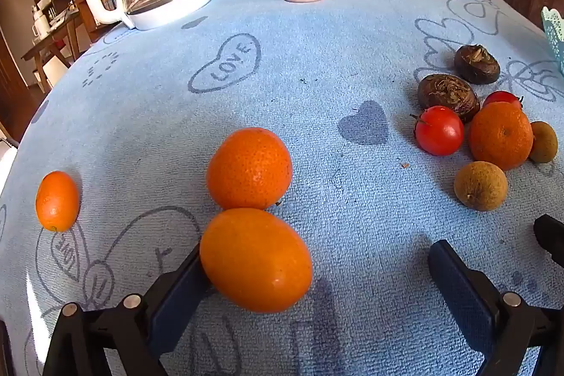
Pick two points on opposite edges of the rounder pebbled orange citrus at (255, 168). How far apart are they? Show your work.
Actual size: about 3.6 cm
Edges: (207, 168), (292, 169)
Apparent size = sqrt((292 - 207)^2 + (169 - 168)^2) = 85 px
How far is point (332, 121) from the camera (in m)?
0.155
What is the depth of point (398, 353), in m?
0.081
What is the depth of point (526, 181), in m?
0.127
